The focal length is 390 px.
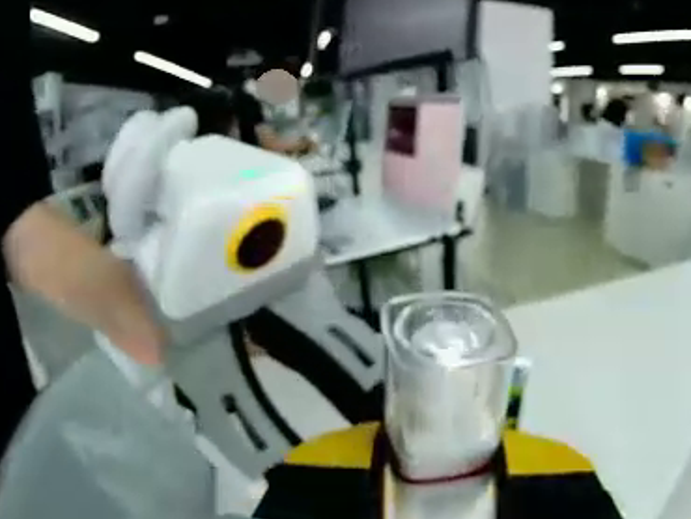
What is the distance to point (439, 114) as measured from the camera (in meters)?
0.711

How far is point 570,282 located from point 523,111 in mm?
2383

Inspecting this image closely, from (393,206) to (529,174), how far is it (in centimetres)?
325.2

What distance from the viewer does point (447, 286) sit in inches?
36.97

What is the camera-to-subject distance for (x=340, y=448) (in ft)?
0.303

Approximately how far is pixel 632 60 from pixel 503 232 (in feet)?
11.469

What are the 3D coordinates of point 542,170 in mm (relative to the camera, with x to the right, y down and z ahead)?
(1882, -872, 3431)

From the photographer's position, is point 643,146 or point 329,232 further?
point 643,146

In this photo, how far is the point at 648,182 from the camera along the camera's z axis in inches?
81.44

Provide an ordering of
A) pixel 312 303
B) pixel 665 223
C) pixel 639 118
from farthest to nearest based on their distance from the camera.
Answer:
pixel 639 118, pixel 665 223, pixel 312 303

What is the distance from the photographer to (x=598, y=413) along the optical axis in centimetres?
39.1

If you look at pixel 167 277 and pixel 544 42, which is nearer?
pixel 167 277

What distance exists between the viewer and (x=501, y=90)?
407.0 cm

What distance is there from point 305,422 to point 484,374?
44.1cm

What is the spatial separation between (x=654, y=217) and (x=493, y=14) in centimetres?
326.5

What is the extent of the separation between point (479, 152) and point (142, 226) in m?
4.679

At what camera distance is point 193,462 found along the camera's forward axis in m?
0.402

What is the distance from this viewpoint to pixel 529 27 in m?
3.909

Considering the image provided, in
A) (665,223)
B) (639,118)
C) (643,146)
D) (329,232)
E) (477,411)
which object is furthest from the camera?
(639,118)

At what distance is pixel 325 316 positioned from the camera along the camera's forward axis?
181mm

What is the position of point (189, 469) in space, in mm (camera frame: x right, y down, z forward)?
(-195, 237, 390)

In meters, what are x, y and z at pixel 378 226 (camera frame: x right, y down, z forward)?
(0.064, -0.063, 0.771)

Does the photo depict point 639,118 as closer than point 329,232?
No
